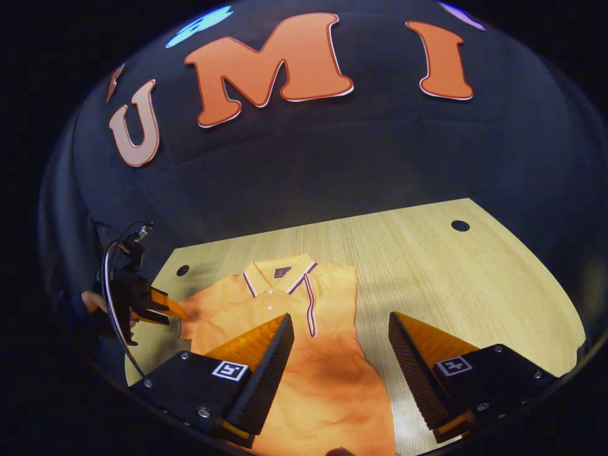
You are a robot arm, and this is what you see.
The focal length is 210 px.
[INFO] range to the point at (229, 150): 41.8 cm
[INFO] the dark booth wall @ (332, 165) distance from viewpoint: 44.2 cm
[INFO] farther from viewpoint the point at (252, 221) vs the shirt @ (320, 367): the point at (252, 221)
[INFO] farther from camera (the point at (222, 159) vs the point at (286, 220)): the point at (286, 220)
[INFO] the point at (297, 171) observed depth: 45.7 cm
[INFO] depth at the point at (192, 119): 35.4 cm
